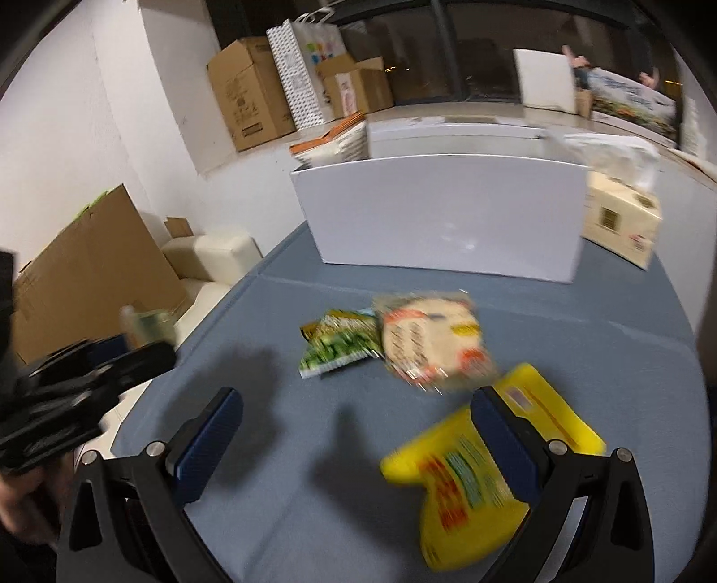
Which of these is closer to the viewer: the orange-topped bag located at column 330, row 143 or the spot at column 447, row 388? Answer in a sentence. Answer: The spot at column 447, row 388 is nearer the lens.
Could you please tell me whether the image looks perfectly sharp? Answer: No, it's somewhat blurry.
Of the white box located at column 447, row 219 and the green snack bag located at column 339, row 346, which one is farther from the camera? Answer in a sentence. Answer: The white box sits farther back.
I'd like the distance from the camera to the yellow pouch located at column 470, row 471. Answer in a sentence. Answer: The depth is 114 mm.
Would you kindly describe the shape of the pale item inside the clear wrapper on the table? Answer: It is roughly round and flat.
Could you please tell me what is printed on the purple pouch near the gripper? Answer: The pouch is yellow, not purple; it has red and green printing.
